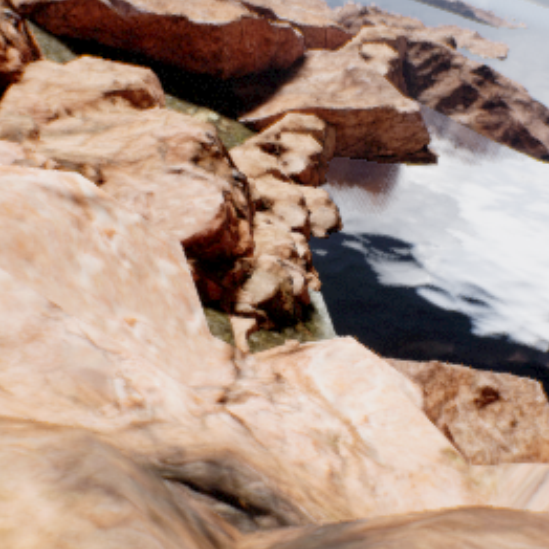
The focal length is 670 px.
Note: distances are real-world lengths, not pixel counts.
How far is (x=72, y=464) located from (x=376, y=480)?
7.28 m

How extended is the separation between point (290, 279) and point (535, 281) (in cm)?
3043

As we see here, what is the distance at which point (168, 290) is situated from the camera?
16.1 metres

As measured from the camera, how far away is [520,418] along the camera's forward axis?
44.5 m

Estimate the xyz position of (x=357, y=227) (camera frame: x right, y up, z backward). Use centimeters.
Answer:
(836, 477, -6617)

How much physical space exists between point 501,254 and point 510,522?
6745 cm

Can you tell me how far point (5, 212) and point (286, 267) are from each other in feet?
118

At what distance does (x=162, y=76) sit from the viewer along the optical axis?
7832 centimetres

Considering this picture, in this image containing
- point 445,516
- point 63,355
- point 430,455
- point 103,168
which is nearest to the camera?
point 445,516

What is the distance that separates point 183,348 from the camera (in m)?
15.1

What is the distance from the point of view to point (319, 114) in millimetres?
78136

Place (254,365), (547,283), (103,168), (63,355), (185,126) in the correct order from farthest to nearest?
(547,283) → (185,126) → (103,168) → (254,365) → (63,355)

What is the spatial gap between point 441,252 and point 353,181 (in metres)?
15.6

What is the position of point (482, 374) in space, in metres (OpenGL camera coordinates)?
(14.54, -6.84, -46.09)

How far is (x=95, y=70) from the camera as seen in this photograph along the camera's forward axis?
62.5 metres

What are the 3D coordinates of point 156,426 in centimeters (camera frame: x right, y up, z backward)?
(-176, -227, -1028)

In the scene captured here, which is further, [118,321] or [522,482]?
[118,321]

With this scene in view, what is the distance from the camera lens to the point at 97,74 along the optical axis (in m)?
62.0

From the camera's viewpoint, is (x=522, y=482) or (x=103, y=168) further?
(x=103, y=168)

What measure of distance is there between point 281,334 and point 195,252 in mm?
7901

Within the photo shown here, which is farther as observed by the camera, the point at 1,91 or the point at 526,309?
the point at 526,309

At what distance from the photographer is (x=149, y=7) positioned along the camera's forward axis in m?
79.1

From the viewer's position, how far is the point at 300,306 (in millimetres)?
49199
